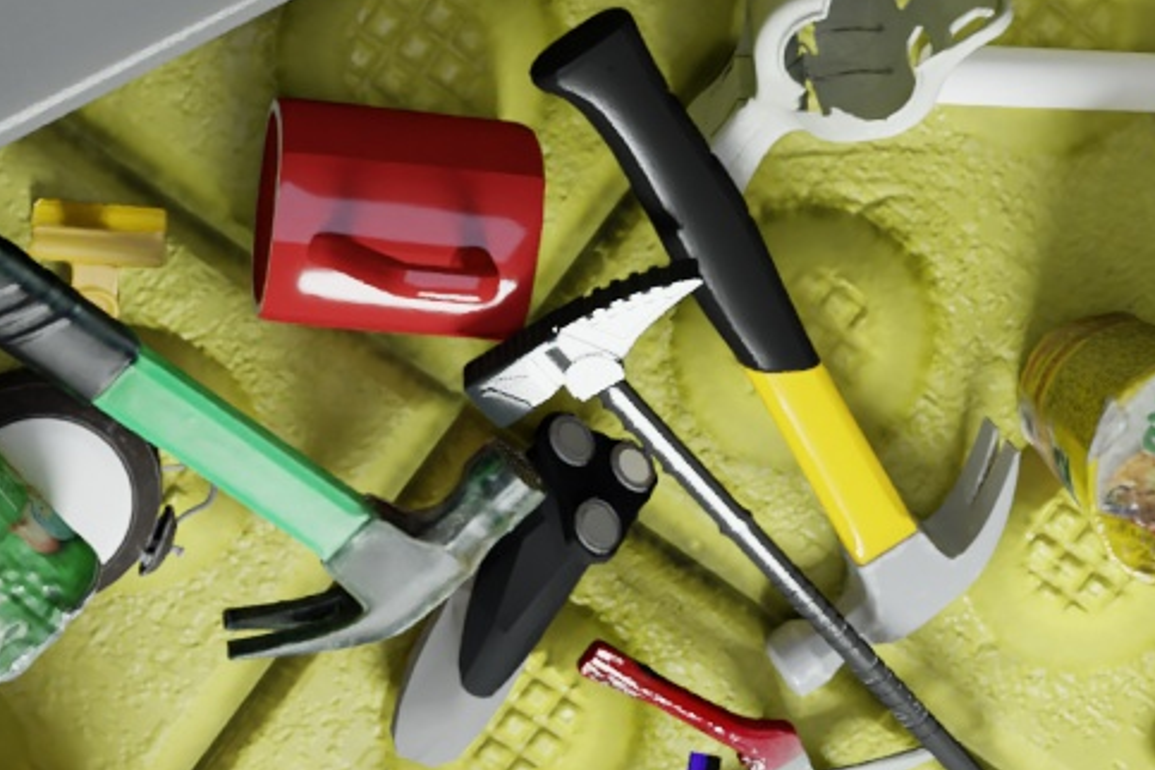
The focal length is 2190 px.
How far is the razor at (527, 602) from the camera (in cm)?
87.2
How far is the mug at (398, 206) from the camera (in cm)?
80.1
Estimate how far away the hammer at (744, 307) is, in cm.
82.3
